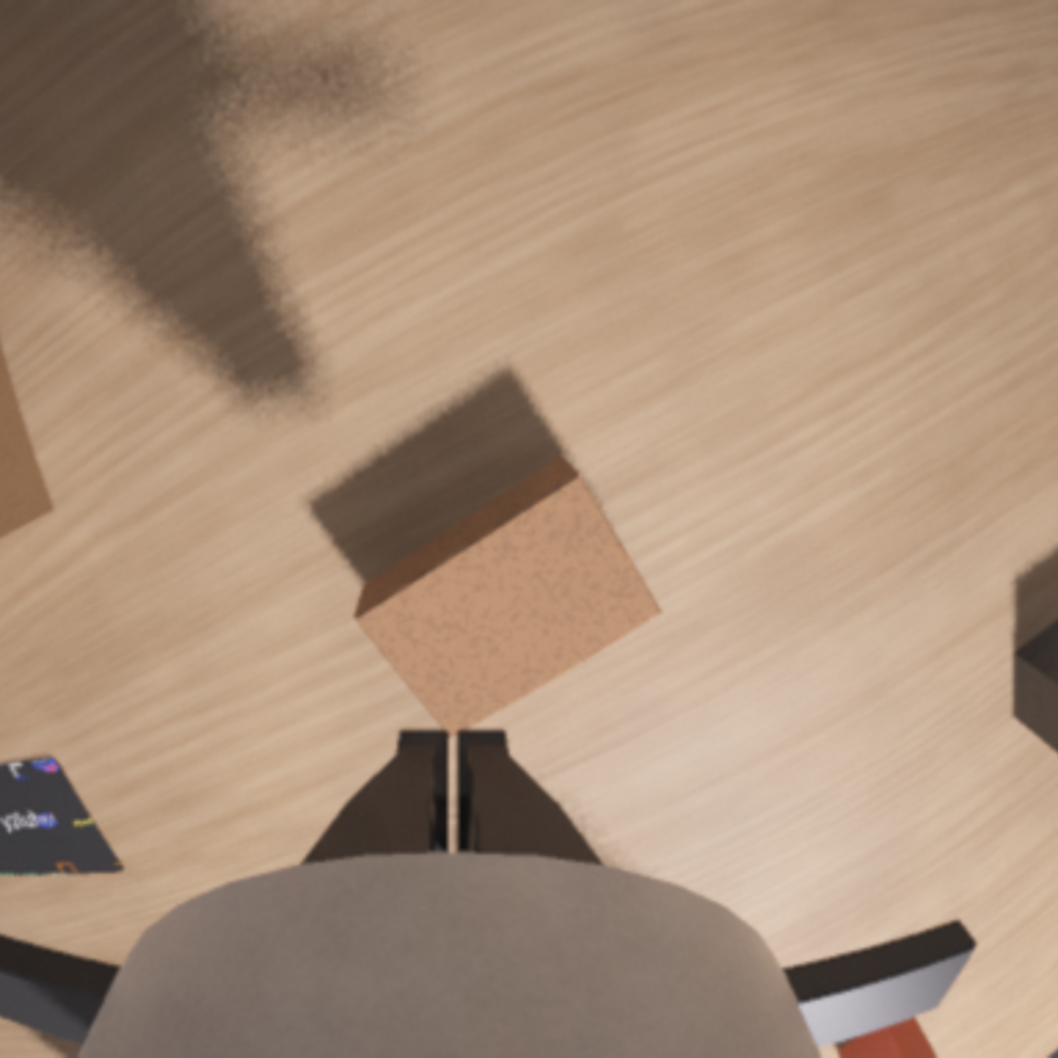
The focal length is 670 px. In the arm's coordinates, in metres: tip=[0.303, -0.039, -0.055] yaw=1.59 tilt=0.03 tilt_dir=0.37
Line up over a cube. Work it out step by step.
Cube: pixel (891, 1042)
Spot straight below the gripper: (451, 658)
Offset right in the image ≈ 0.243 m
Offset up in the image ≈ -0.261 m
Image right, in the arm's axes = (cos(yaw), sin(yaw)) = (cos(1.59), sin(1.59)) = (-0.019, 1.000)
Image up, in the arm's axes = (-sin(yaw), cos(yaw)) = (-1.000, -0.019)
Move = offset right × image right + offset up × image up = 0.243 × (-0.019, 1.000) + (-0.261) × (-1.000, -0.019) = (0.256, 0.248) m
Goal = tip + move = (0.303, -0.039) + (0.256, 0.248) = (0.559, 0.209) m
Length of the move = √(0.256² + 0.248²) = 0.356 m
Lined up to begin with (within 0.02 m)? 0.356 ≥ 0.02, so no
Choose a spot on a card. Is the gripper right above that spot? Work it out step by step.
Card: pixel (20, 819)
Spot straight below the gripper: (451, 658)
Offset right in the image ≈ -0.162 m
Offset up in the image ≈ -0.090 m
Image right, in the arm's axes = (cos(yaw), sin(yaw)) = (cos(1.59), sin(1.59)) = (-0.019, 1.000)
Image up, in the arm's axes = (-sin(yaw), cos(yaw)) = (-1.000, -0.019)
Move = offset right × image right + offset up × image up = -0.162 × (-0.019, 1.000) + (-0.090) × (-1.000, -0.019) = (0.093, -0.160) m
Goal = tip + move = (0.303, -0.039) + (0.093, -0.160) = (0.396, -0.199) m
Length of the move = √(0.093² + (-0.160)²) = 0.185 m
Lined up (within 0.02 m)? 0.185 ≥ 0.02, so no
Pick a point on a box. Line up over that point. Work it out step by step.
Box: pixel (505, 599)
Spot straight below the gripper: (451, 658)
Offset right in the image ≈ 0.012 m
Offset up in the image ≈ 0.016 m
Image right, in the arm's axes = (cos(yaw), sin(yaw)) = (cos(1.59), sin(1.59)) = (-0.019, 1.000)
Image up, in the arm's axes = (-sin(yaw), cos(yaw)) = (-1.000, -0.019)
Move = offset right × image right + offset up × image up = 0.012 × (-0.019, 1.000) + 0.016 × (-1.000, -0.019) = (-0.016, 0.012) m
Goal = tip + move = (0.303, -0.039) + (-0.016, 0.012) = (0.287, -0.027) m
Length of the move = √((-0.016)² + 0.012²) = 0.02000 m
Lined up to begin with (within 0.02 m)? 0.02000 ≥ 0.02, so no
